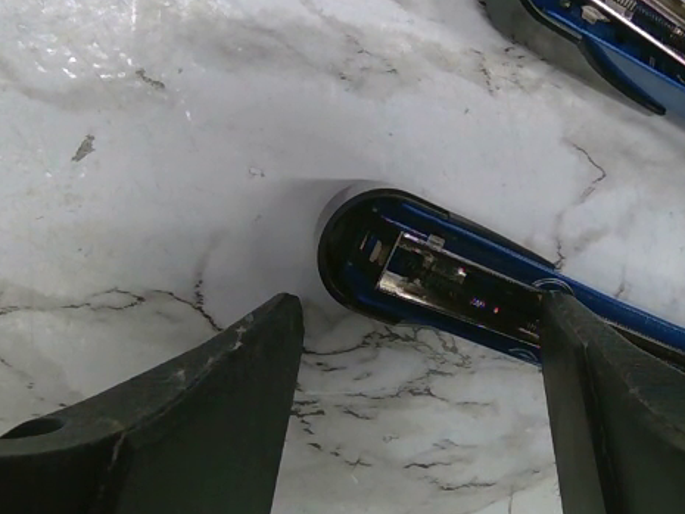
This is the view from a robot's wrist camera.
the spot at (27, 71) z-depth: 136 millimetres.
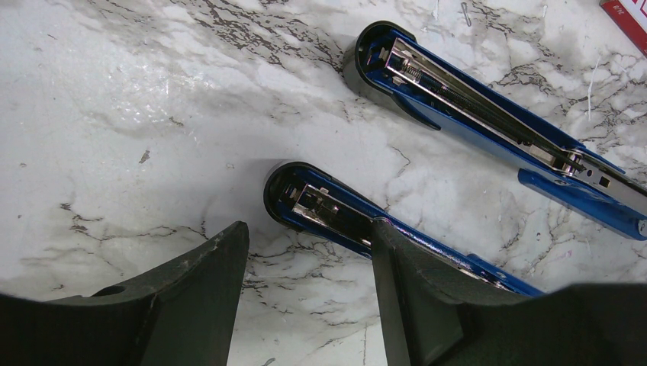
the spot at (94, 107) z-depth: 128 millimetres.
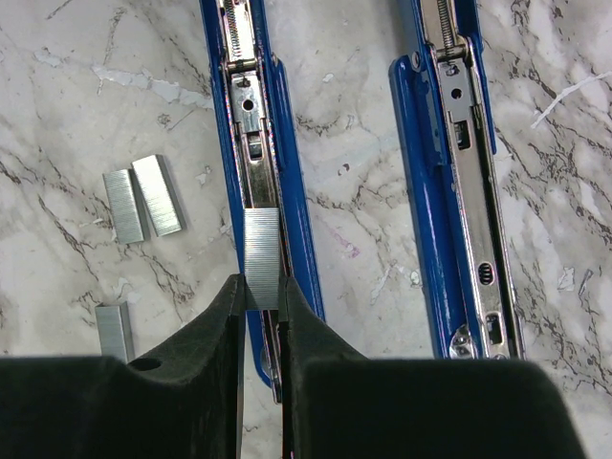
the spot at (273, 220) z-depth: 147 millimetres.
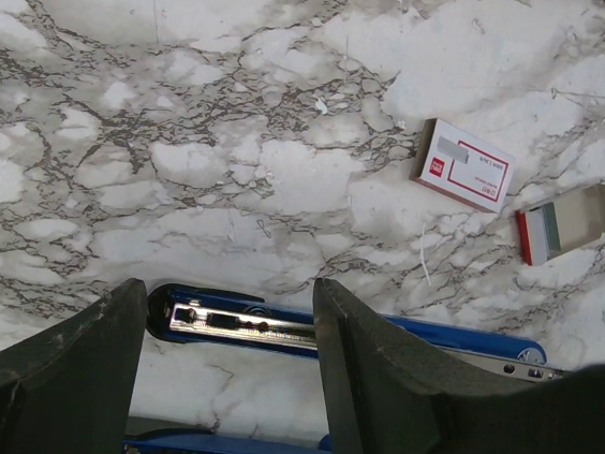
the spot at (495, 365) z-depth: 301 millimetres.
